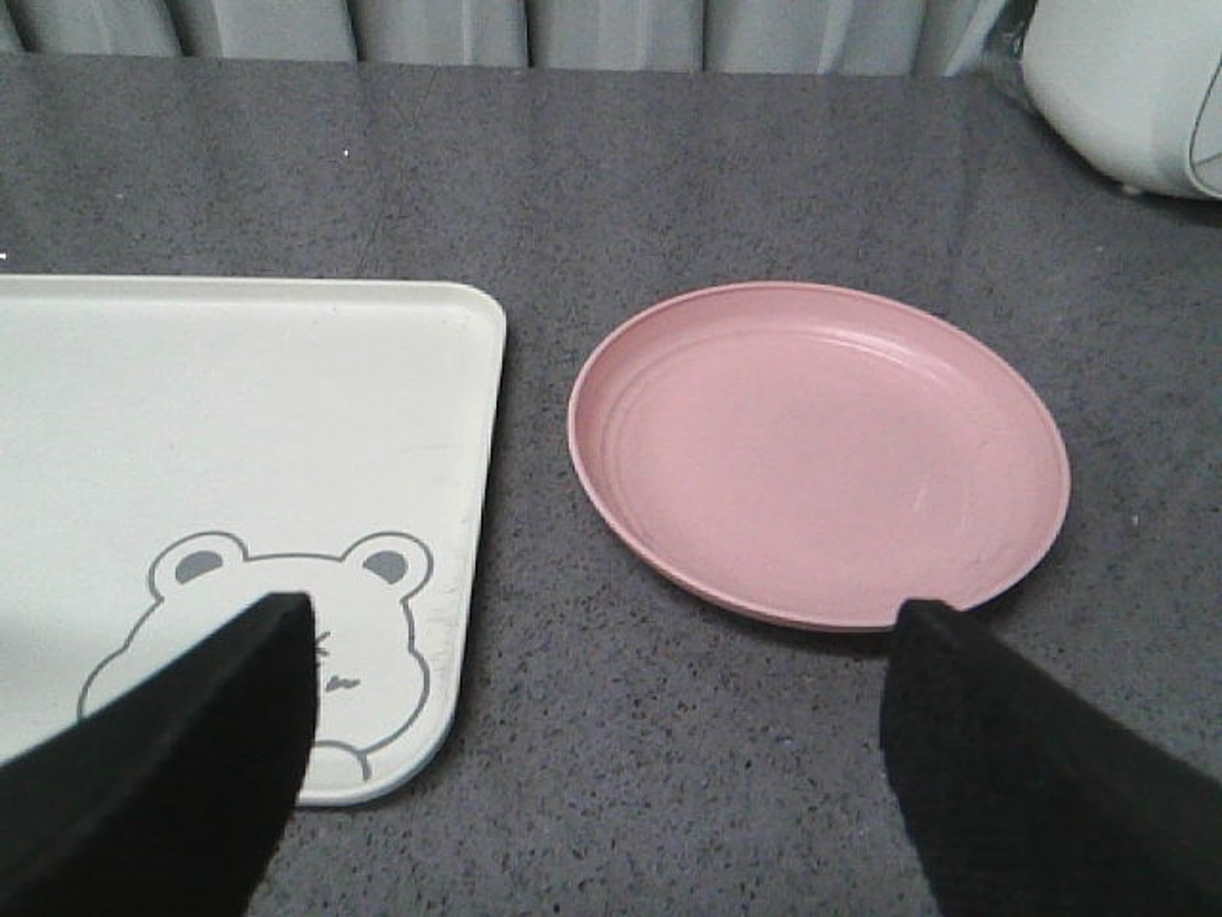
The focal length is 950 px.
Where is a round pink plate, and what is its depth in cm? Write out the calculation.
Position in the image: (821, 457)
Endpoints: (573, 456), (1064, 456)
Apparent span = 1064 - 573 = 491 px
Physical span: about 19.4 cm
Distance from the camera = focal length * physical span / apparent span = 950 * 19.4 / 491 = 37.5 cm
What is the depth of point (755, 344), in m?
0.453
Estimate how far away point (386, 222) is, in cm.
54.9
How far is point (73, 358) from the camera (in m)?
0.449
